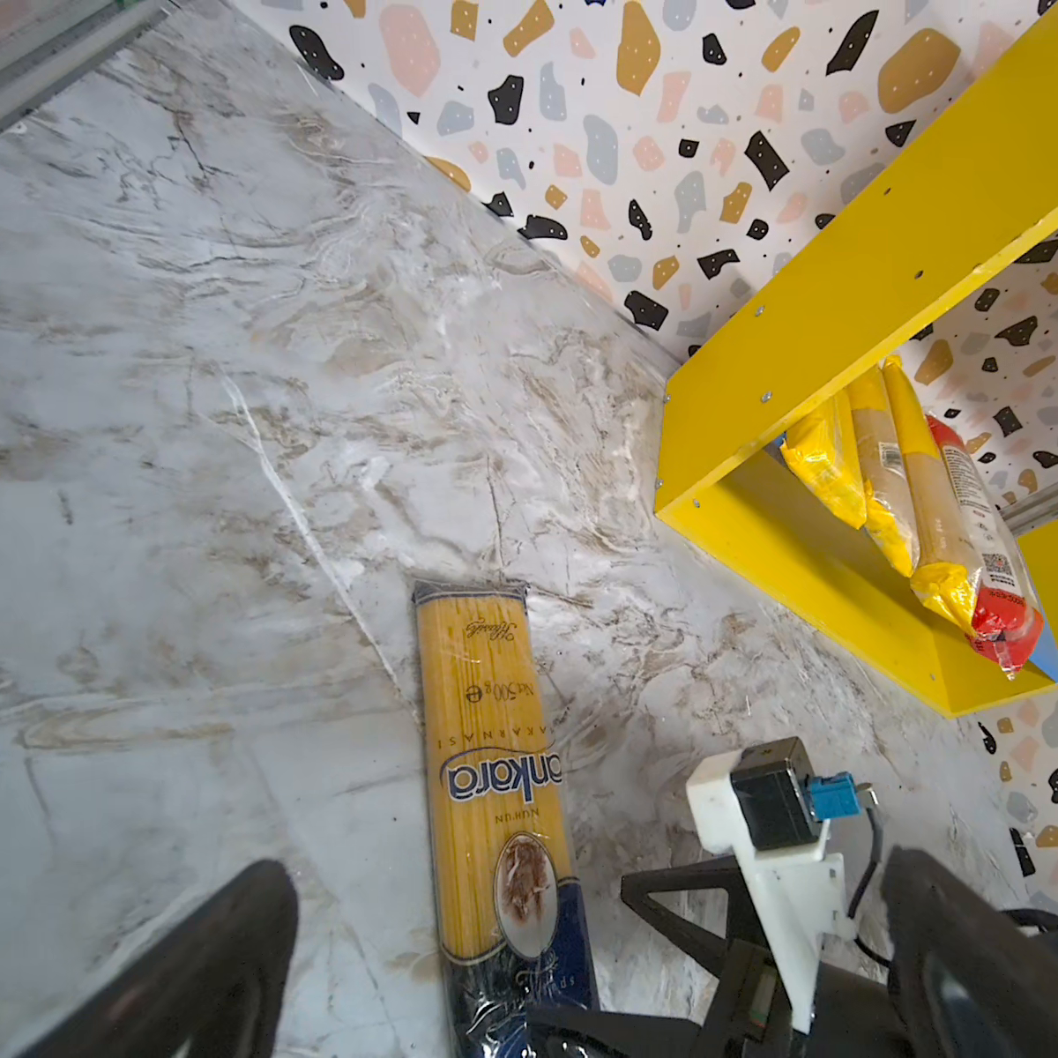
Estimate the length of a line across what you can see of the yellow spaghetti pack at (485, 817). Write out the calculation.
Real size ~ 7.4 cm
Endpoints: (430, 824), (561, 809)
Apparent size = sqrt((561 - 430)**2 + (824 - 809)**2) = 132 px
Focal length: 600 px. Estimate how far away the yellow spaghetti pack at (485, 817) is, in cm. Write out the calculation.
Depth = focal length * real size / apparent size = 600 * 7.4 / 132 = 33.6 cm
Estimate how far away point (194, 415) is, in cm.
34.4
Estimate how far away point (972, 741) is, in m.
0.796
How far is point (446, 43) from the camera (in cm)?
54.1
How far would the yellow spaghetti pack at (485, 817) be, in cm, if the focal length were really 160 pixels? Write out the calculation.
Depth = focal length * real size / apparent size = 160 * 7.4 / 132 = 9.0 cm
